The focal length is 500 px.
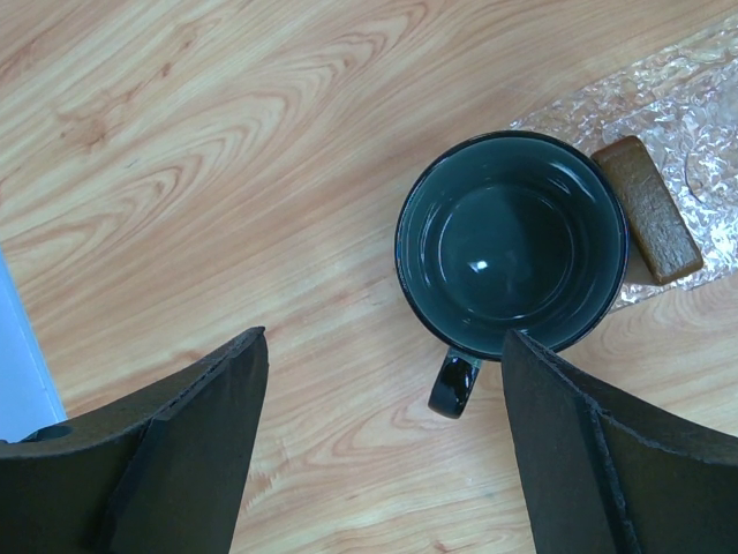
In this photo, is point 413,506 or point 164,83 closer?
point 413,506

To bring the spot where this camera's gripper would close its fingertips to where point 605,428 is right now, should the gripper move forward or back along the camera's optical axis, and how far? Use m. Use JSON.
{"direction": "back", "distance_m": 0.070}

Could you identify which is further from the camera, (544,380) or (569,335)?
(569,335)

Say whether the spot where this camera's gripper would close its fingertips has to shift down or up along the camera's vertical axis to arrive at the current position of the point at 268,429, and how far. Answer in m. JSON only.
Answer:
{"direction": "down", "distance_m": 0.079}

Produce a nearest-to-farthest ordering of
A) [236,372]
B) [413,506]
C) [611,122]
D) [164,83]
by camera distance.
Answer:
[236,372] < [611,122] < [413,506] < [164,83]

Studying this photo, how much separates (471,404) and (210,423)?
21.3cm

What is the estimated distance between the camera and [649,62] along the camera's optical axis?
0.851 ft

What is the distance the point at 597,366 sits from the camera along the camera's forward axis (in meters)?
0.269

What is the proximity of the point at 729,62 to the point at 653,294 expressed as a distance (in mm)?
125

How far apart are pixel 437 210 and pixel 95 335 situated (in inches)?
10.09

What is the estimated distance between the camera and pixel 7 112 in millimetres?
369

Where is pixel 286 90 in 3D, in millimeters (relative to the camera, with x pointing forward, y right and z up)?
(314, -51, 116)

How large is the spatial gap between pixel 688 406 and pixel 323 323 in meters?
0.210

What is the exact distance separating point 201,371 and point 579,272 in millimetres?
196

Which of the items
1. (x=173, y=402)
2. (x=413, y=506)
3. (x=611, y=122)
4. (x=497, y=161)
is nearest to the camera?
(x=173, y=402)

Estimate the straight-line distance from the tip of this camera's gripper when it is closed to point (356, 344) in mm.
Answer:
158

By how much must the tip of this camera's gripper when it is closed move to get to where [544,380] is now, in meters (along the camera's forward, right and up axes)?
(-0.041, 0.034, -0.004)

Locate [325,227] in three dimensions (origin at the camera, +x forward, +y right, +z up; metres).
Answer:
(0.309, -0.026, 0.030)

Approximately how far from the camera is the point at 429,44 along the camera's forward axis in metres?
0.291

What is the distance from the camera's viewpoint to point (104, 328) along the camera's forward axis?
0.352 meters

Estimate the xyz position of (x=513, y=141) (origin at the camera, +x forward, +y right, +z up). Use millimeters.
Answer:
(194, 57, 53)

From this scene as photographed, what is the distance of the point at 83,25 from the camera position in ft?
1.154

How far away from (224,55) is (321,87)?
7.1 cm

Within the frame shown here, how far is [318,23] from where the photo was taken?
1.010 feet

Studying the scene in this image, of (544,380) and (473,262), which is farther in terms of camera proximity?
(473,262)

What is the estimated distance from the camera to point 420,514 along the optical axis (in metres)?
0.297

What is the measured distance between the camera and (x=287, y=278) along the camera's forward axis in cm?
31.6
